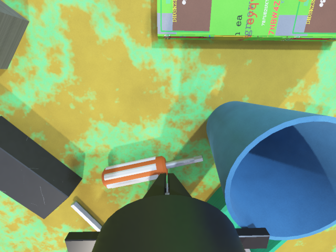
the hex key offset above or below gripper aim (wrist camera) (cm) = down: 9.1
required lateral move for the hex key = left
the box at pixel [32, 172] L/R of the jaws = left
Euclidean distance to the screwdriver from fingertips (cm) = 3.6
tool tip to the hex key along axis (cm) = 3.8
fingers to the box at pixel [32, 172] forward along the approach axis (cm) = 1.1
